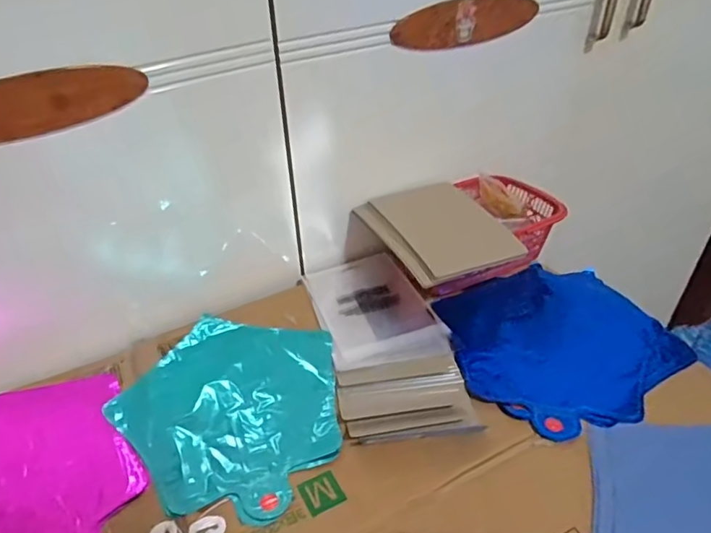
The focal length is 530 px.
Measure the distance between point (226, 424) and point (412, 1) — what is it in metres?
0.569

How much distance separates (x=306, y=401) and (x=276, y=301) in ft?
0.604

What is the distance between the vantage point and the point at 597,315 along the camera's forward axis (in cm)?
62.4

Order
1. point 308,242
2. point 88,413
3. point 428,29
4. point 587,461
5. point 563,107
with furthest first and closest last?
point 563,107, point 308,242, point 428,29, point 88,413, point 587,461

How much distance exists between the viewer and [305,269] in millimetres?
706

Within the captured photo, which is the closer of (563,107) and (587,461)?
(587,461)

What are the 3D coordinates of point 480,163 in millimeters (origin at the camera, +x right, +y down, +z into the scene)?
(195, -160, 854)

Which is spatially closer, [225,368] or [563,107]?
[225,368]

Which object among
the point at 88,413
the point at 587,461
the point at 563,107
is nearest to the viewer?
the point at 587,461

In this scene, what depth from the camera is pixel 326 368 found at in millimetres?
539

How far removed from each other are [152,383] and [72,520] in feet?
0.504

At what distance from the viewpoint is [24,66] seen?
633 mm

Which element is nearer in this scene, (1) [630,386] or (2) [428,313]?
(1) [630,386]

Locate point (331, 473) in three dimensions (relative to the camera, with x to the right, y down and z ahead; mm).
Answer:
(-22, 183, 453)

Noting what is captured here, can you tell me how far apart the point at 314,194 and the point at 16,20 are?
1.310 feet

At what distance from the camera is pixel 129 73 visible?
1.578 ft

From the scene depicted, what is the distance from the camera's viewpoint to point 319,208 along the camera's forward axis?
0.683 meters

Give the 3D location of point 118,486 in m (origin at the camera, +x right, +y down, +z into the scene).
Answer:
(-0.212, 0.197, 0.449)

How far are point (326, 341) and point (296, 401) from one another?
0.278ft

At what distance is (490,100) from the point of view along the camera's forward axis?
806 mm

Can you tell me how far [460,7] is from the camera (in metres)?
0.604

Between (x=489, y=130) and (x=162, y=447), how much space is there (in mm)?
642

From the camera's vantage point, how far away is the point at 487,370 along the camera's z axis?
552mm
